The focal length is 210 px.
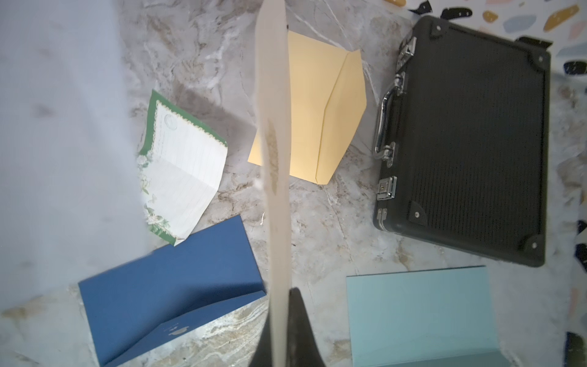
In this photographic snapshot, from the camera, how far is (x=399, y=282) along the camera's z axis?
0.298 meters

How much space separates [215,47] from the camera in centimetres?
33.0

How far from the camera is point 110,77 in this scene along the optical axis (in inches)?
12.23

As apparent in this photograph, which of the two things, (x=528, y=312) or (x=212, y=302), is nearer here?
(x=212, y=302)

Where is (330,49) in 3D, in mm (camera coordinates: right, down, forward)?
(70, -207, 344)

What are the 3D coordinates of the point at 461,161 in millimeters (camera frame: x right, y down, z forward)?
(223, -25, 266)

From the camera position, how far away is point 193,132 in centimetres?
26.8

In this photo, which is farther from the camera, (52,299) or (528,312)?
(528,312)

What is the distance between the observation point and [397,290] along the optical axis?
0.297 meters

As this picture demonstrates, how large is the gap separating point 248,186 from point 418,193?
0.226 meters

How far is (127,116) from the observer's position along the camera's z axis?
30.5cm

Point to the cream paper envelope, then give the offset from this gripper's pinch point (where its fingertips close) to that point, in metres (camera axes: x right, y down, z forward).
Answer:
(312, 110), offset (0.036, -0.156, 0.230)

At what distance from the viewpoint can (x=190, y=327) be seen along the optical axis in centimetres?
26.9

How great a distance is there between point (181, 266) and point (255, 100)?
0.818ft

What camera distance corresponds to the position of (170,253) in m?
0.282

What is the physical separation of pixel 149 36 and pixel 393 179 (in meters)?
0.417

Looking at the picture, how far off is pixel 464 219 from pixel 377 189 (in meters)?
0.108
